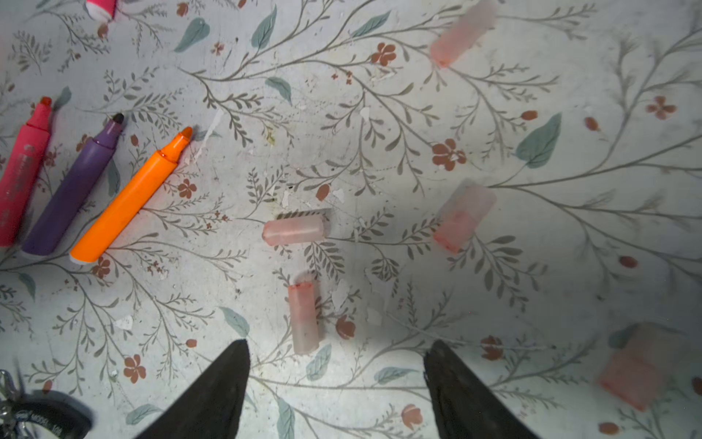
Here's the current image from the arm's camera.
Prompt: So that the arms' paths don't cross, which object should the left-hand arm in the image handle, the yellow-orange pen at [125, 206] or the pale pink cap at [301, 293]?
Response: The yellow-orange pen

Prompt: As a diptych made by cutting this image in two, which panel omits the purple pen at [47, 232], left or right?
Response: Right

Prompt: Compared with the spot now at the image centre, does the yellow-orange pen at [125, 206] slip out of the picture earlier or later when the camera turns left?
Response: Later

Prompt: If you rotated the image a full 360 degrees, which side of the purple pen at [47, 232] would the pale pink cap at [301, 293] be on, left or right?
Response: Right

